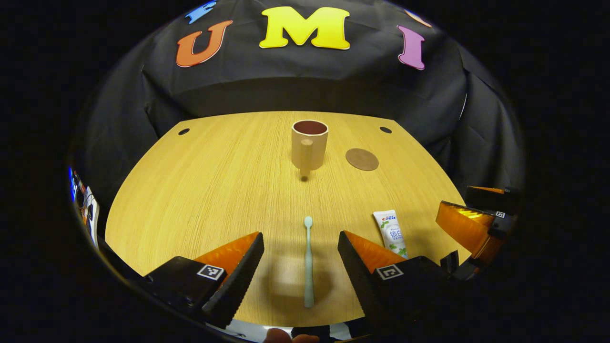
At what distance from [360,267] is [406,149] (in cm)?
47.2

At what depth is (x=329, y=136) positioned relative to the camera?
1.395 feet

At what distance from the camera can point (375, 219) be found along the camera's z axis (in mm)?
237

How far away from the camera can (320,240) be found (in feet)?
0.690

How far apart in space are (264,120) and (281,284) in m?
0.530

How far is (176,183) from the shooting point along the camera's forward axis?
264 millimetres

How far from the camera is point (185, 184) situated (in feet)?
0.871

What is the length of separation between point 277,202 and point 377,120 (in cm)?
56.2

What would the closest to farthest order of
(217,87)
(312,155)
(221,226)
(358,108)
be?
(221,226) → (312,155) → (217,87) → (358,108)

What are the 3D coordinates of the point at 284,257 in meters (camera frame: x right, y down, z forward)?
(-0.027, 0.134, 0.188)

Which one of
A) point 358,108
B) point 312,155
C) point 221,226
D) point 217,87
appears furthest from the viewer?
point 358,108

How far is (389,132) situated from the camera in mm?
483

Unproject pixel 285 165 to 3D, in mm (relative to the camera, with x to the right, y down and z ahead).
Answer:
(-39, -24, 327)

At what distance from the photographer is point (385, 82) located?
44.9 centimetres

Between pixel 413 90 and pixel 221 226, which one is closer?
pixel 221 226

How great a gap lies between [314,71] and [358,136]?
0.319 metres

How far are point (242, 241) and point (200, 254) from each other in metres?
0.142

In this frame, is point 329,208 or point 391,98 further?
point 391,98

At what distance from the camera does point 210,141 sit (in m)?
0.388

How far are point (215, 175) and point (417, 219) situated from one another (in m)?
0.439

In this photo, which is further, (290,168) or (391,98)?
(391,98)

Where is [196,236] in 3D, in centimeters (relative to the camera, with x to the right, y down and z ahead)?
(-18.0, 11.8, 19.1)

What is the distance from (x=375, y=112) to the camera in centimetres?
57.0
